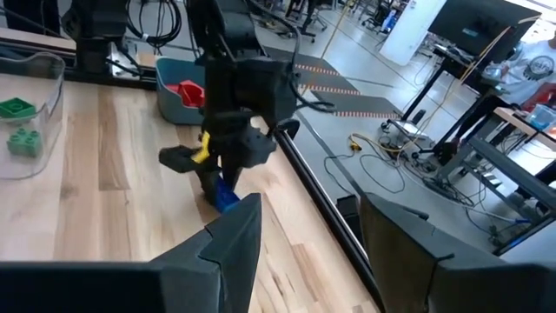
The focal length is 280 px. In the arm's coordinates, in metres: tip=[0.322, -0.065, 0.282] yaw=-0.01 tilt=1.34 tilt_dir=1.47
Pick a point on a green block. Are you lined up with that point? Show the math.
Green block: at (23, 143)
Going straight down, the gripper lands: below the picture
Gap right in the picture ≈ -0.277 m
Gap up in the picture ≈ 0.221 m
Picture right, in the arm's axes = (cos(yaw), sin(yaw)) = (cos(-0.01), sin(-0.01)) = (1.000, -0.010)
Picture up, in the arm's axes = (-sin(yaw), cos(yaw)) = (0.010, 1.000)
Move = gap right · picture right + gap up · picture up = -0.277 · (1.000, -0.010) + 0.221 · (0.010, 1.000) = (-0.275, 0.224) m
Goal = tip + move = (0.322, -0.065) + (-0.275, 0.224) = (0.047, 0.159) m
Length of the move = √((-0.275)² + 0.224²) = 0.355 m
Lined up (within 0.02 m)? 0.355 ≥ 0.02, so no
